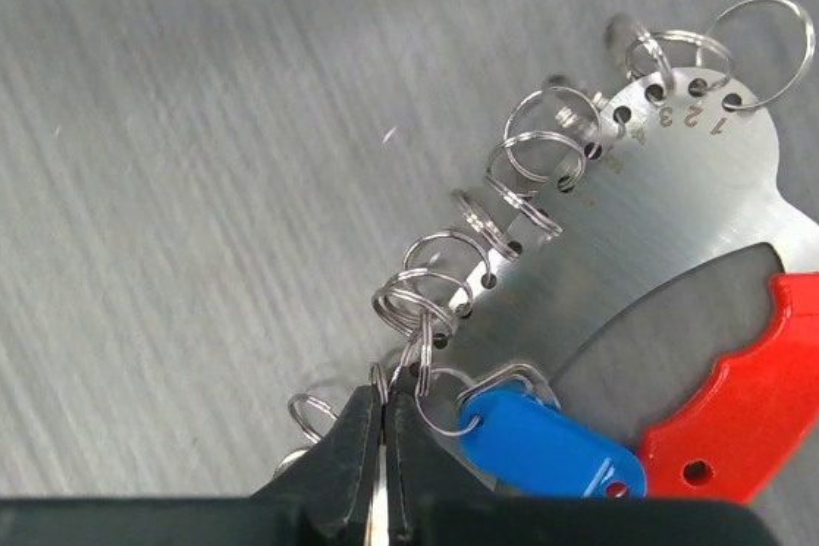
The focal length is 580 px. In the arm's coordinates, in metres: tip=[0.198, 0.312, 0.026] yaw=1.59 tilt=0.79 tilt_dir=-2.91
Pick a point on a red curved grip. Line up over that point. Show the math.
Red curved grip: pixel (766, 394)
Spot straight below the gripper: (391, 398)
Error right in the image ≈ 0.093 m
Error up in the image ≈ 0.007 m
Image right, in the arm's axes = (cos(yaw), sin(yaw)) = (cos(1.59), sin(1.59)) = (-0.019, 1.000)
Image up, in the arm's axes = (-sin(yaw), cos(yaw)) = (-1.000, -0.019)
Move = error right * image right + error up * image up = 0.093 * (-0.019, 1.000) + 0.007 * (-1.000, -0.019) = (-0.009, 0.093) m
Goal = tip + move = (0.198, 0.312) + (-0.009, 0.093) = (0.189, 0.405) m
Length of the move = sqrt((-0.009)^2 + 0.093^2) = 0.093 m
Lined up to begin with (within 0.02 m)? 0.093 >= 0.02, so no
